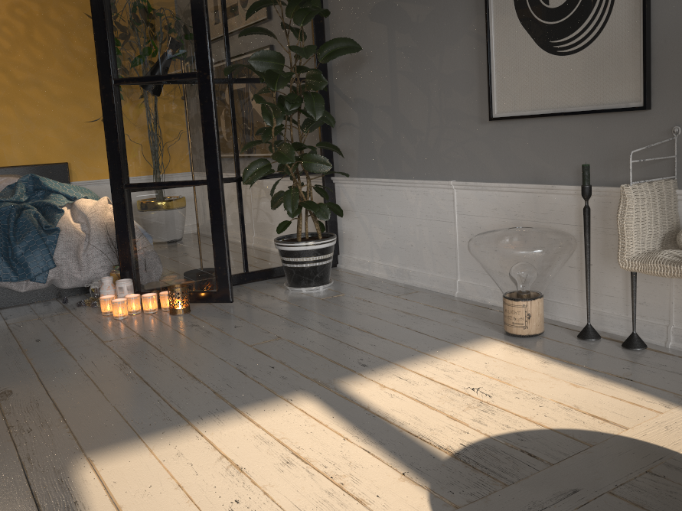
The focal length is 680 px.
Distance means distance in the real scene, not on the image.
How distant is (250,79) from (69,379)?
2115 mm

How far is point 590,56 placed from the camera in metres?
2.59

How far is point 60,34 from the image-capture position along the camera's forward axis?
587cm

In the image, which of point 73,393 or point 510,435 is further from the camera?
point 73,393

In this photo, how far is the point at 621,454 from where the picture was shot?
1753 millimetres

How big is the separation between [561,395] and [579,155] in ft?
3.51

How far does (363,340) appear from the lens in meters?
2.88

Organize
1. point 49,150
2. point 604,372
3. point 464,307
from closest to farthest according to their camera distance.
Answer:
point 604,372 < point 464,307 < point 49,150

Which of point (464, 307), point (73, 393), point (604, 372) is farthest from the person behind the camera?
point (464, 307)

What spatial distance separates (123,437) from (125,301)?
1.50 meters

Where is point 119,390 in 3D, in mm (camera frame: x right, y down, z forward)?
(-796, 485, 2489)

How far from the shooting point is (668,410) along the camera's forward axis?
199 cm

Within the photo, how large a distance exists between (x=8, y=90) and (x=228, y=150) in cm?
284

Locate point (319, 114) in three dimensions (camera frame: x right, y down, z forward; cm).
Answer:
(-11, -74, 350)

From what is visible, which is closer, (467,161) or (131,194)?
(467,161)

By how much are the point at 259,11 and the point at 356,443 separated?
2920mm

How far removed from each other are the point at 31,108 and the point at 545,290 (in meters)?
4.76

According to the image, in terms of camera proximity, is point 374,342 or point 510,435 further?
point 374,342

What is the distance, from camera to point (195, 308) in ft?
11.9

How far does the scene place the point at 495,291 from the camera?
326 cm

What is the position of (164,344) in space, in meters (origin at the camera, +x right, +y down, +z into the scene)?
(-0.77, 0.39, 3.01)

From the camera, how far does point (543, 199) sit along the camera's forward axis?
9.63 feet

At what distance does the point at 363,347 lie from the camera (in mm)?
2776
